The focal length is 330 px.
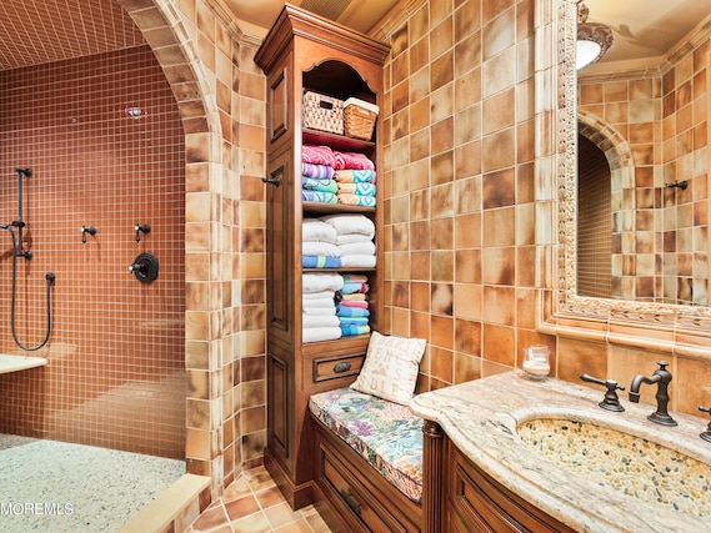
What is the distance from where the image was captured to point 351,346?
191 centimetres

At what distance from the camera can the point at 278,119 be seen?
1.94 m

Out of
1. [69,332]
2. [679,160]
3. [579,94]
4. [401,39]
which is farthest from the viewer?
[69,332]

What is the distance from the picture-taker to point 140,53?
217 cm

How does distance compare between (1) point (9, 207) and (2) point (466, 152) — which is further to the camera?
(1) point (9, 207)

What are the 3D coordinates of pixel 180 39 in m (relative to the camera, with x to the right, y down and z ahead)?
(-0.81, -1.05, 1.53)

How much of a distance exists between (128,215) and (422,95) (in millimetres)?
2022

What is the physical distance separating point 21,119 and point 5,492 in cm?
247

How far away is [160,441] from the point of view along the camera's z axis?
2166 mm

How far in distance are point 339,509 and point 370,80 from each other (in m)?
2.27

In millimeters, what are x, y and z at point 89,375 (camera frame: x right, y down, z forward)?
(-1856, 758, 2284)

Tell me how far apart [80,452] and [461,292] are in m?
2.69

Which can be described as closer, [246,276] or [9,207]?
[246,276]

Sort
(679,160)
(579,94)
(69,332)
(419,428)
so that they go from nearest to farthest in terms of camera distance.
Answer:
(679,160)
(579,94)
(419,428)
(69,332)

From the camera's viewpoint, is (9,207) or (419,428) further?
(9,207)

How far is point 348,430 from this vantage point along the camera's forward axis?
141 centimetres

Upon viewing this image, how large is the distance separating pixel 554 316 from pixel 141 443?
257 cm

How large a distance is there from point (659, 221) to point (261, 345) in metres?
1.98

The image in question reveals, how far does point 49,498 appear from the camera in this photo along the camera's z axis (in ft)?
5.88

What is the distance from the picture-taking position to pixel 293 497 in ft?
5.58

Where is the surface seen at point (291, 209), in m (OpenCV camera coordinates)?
(-0.34, -0.31, 1.76)

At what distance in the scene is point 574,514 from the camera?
0.52m

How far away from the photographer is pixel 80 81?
7.47 ft
